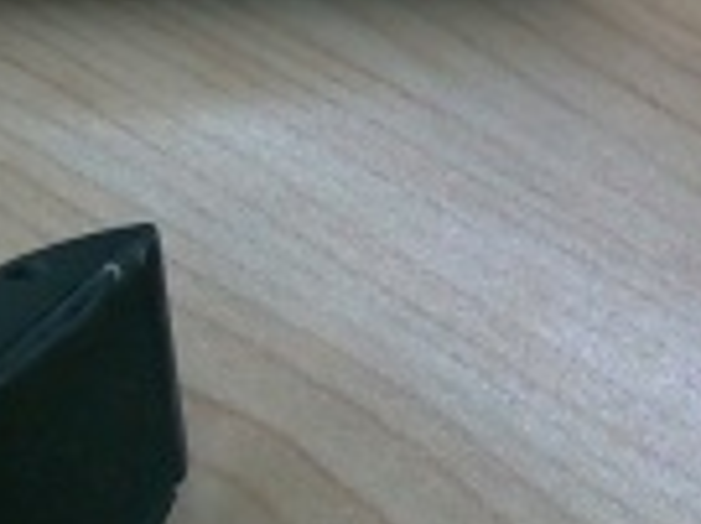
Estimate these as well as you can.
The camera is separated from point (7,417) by 2.9 inches.
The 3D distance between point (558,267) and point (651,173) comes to 0.6 inches.
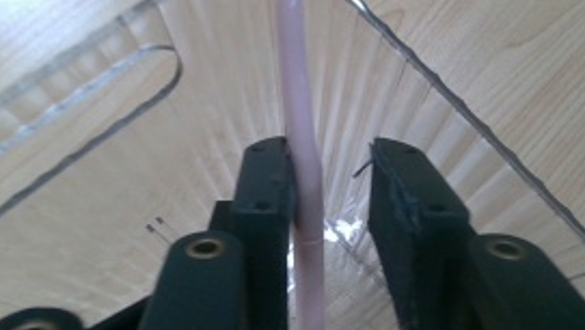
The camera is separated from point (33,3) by 9.3 inches.
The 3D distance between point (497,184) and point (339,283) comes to 3.0 inches.
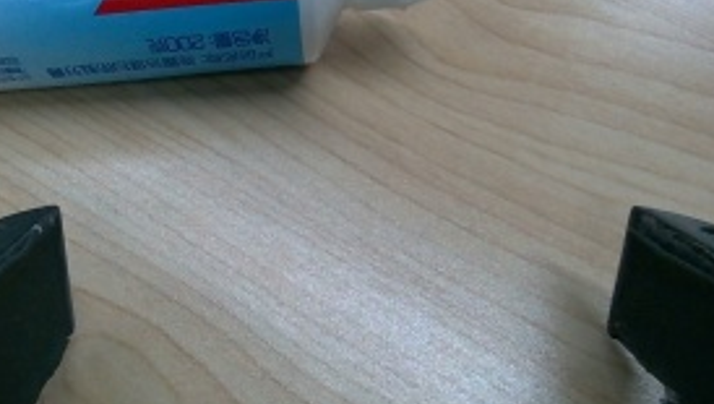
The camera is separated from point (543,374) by 4.0 inches.
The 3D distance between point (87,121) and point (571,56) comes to 4.4 inches.
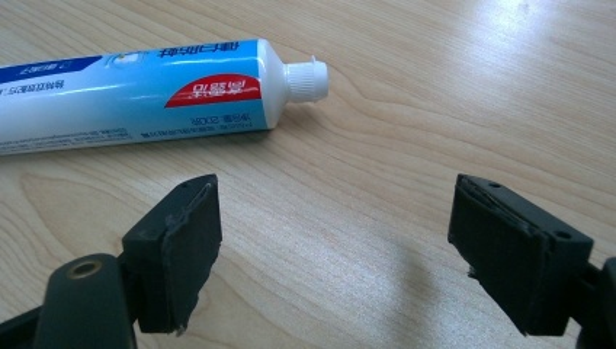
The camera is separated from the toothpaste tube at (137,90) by 4.8 inches.
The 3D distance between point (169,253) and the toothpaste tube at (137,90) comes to 3.3 inches.
